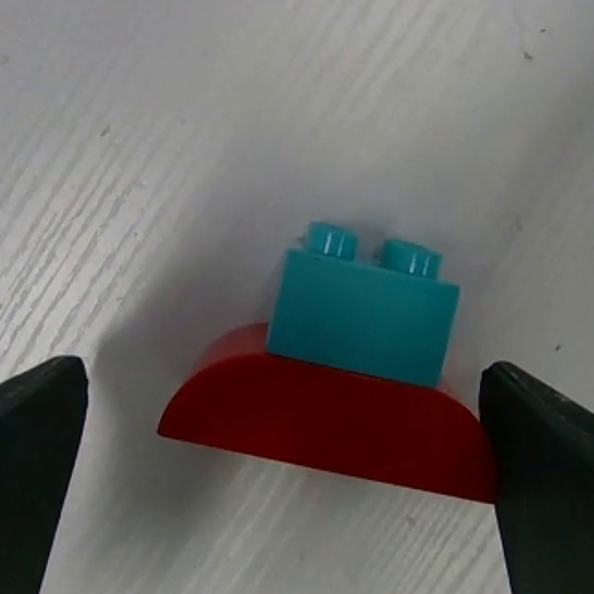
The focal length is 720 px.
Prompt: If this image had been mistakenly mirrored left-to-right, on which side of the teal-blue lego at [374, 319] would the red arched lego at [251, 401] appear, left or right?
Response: Right.

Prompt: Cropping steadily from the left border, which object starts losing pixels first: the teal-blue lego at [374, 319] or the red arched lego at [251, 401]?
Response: The red arched lego.

